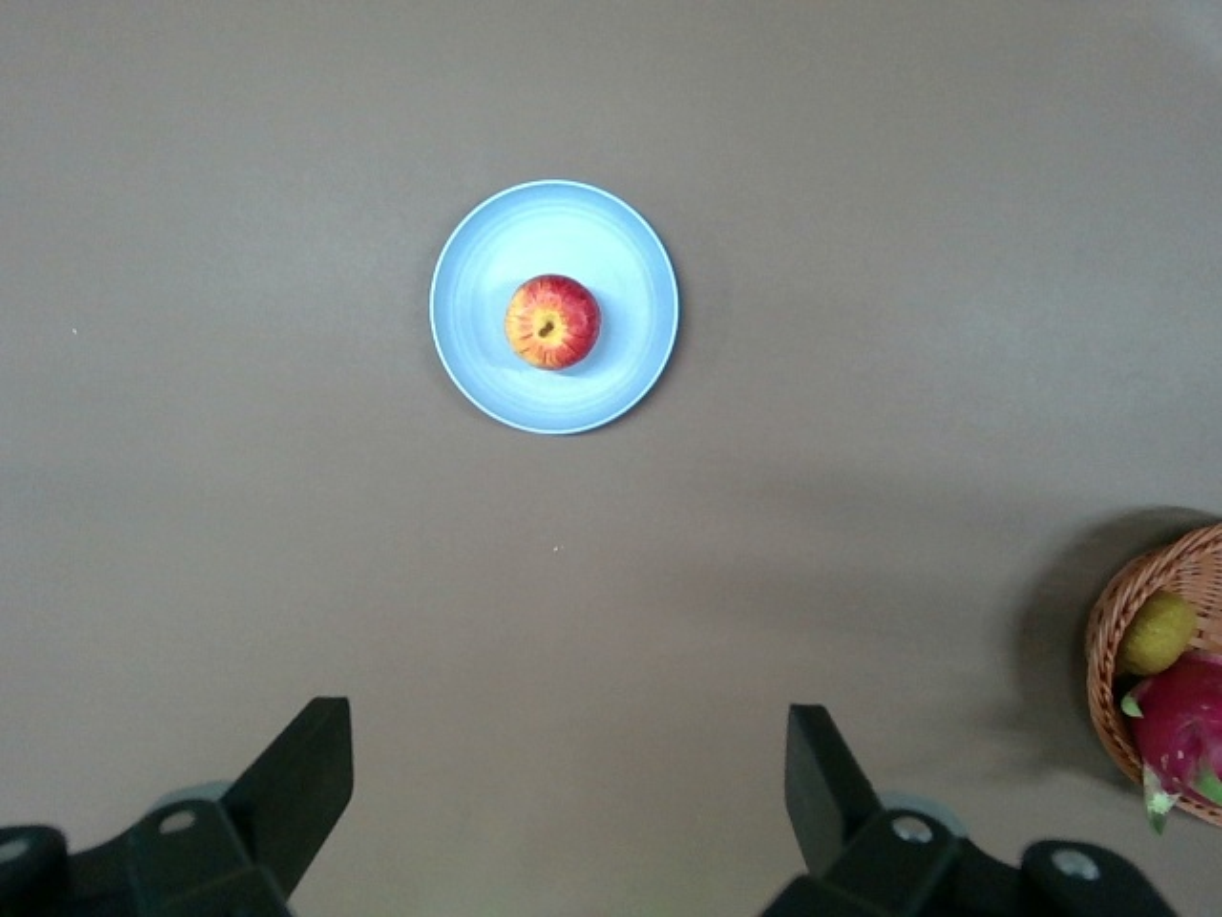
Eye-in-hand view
Question: What are the coordinates, in mm, of the apple in a camera-centered frame with axes x right, y down, z forward?
Answer: (-49, -107, 550)

